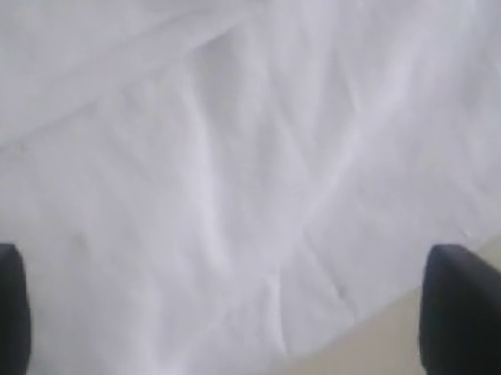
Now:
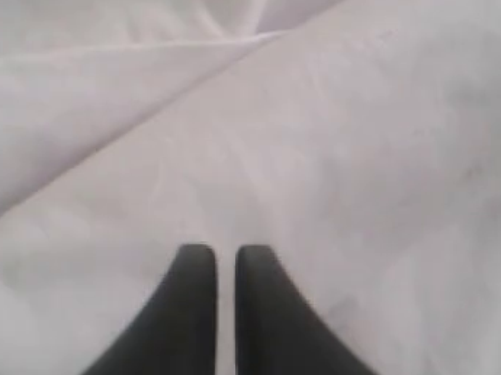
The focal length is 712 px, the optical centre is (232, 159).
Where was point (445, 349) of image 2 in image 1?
[357, 54]
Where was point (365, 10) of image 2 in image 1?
out of view
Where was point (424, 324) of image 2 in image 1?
[340, 19]
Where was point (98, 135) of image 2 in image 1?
out of view
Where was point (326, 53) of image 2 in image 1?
out of view
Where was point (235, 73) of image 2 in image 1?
out of view
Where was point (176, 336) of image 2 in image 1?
on the gripper
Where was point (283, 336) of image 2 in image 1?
on the gripper
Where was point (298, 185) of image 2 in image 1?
out of view
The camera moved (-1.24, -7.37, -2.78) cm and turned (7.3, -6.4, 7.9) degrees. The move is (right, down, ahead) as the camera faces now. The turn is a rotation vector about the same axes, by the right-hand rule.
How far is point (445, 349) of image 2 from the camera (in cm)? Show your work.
In image 1: (357, 54)
Lens distortion: small
Without the rotation = (357, 54) rotated by (-7.3, 6.4, -7.9) degrees = (429, 122)
Parallax in y = 122 - 349 = -227 px
Pixels from centre = 122 - 159 = -37 px
Depth = (focal length * move down - pixels from centre * move ahead) / parallax = (712 * (-7.37) - (-37) * (-2.78)) / (-227) = (-5247.44 - 102.86) / (-227) = -5350.3 / (-227) = 23.6 cm
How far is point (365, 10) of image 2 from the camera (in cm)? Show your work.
In image 1: out of view, so can't triangulate
Estimated depth: about 21.5 cm
